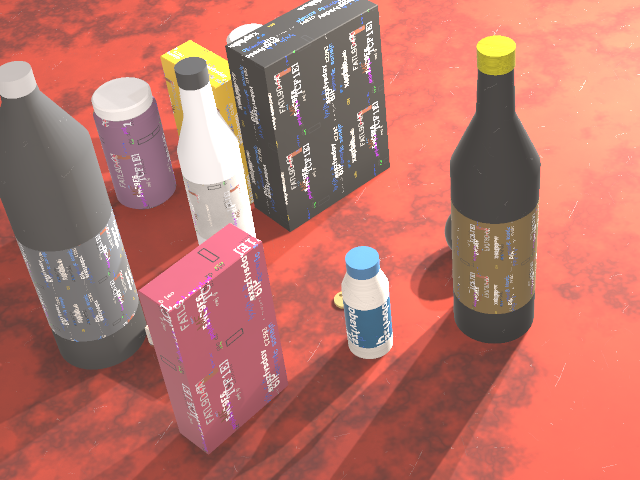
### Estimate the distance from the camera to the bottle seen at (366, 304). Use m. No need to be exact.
roughly 0.97 metres

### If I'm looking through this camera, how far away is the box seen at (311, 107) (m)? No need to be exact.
roughly 1.10 metres

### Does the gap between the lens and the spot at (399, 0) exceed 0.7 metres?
yes

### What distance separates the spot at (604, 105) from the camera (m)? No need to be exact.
roughly 1.28 metres

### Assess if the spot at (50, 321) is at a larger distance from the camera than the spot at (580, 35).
no

